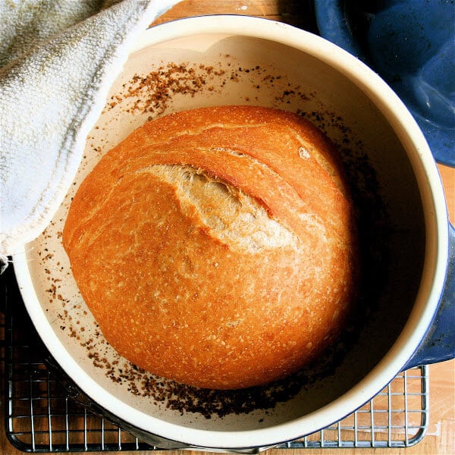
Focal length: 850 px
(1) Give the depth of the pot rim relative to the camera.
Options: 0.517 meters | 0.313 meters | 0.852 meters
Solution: 0.517 meters
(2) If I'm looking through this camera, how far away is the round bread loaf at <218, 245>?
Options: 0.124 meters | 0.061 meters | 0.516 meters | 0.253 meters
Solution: 0.516 meters
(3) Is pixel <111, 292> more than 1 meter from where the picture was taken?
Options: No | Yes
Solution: No
